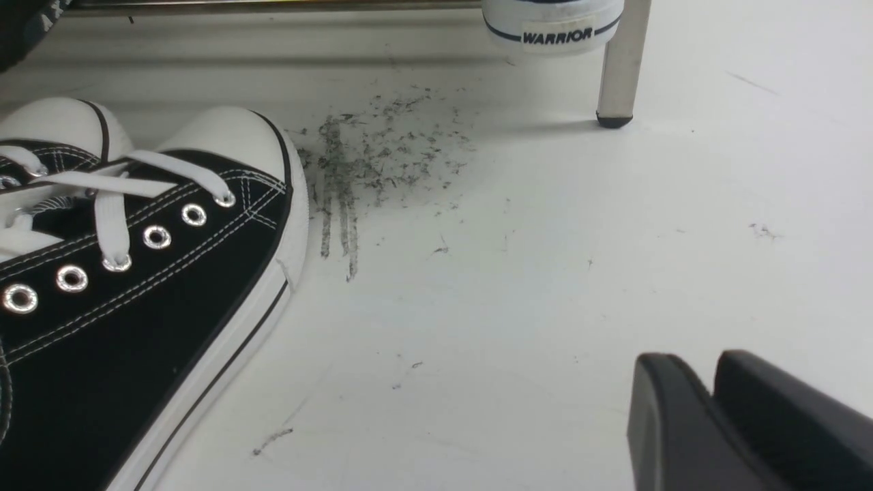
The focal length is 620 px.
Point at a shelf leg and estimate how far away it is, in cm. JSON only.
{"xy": [620, 61], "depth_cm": 34.5}
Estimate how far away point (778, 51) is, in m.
0.443
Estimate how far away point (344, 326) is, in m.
0.279
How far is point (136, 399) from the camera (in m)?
0.212
